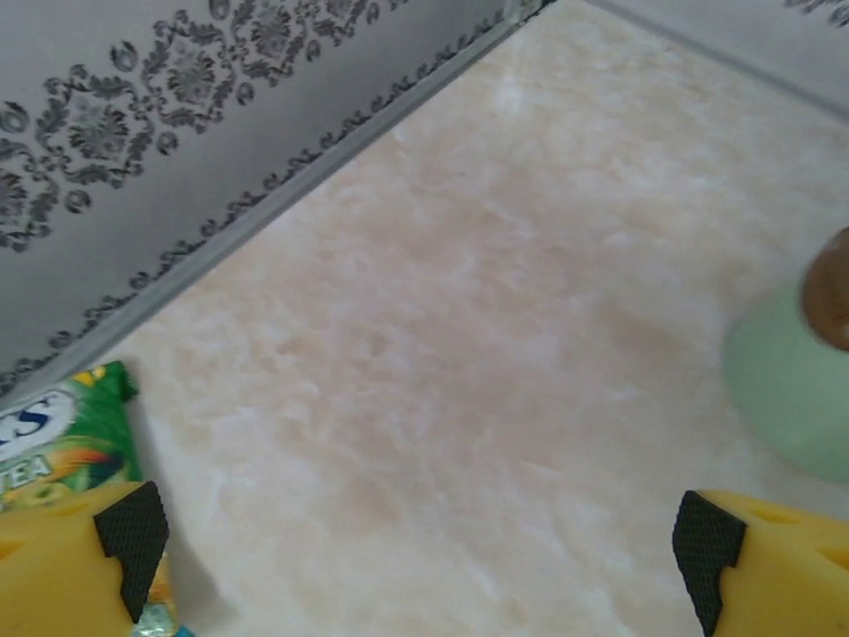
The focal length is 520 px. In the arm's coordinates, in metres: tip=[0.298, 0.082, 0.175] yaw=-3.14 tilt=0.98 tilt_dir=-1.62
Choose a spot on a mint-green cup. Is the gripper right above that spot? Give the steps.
Mint-green cup: at (785, 374)
Where the gripper would land: (392, 577)
Offset right in the image ≈ 0.181 m
Offset up in the image ≈ 0.085 m
Image right, in the arm's axes = (cos(yaw), sin(yaw)) = (cos(-3.14), sin(-3.14)) = (-1.000, -0.002)
Image up, in the arm's axes = (-sin(yaw), cos(yaw)) = (0.002, -1.000)
Move = offset right * image right + offset up * image up = 0.181 * (-1.000, -0.002) + 0.085 * (0.002, -1.000) = (-0.181, -0.085) m
Target = tip + move = (0.298, 0.082) + (-0.181, -0.085) = (0.117, -0.003) m
Length of the move = sqrt((-0.181)^2 + (-0.085)^2) = 0.200 m
Lined up (within 0.02 m)? 0.200 >= 0.02, so no
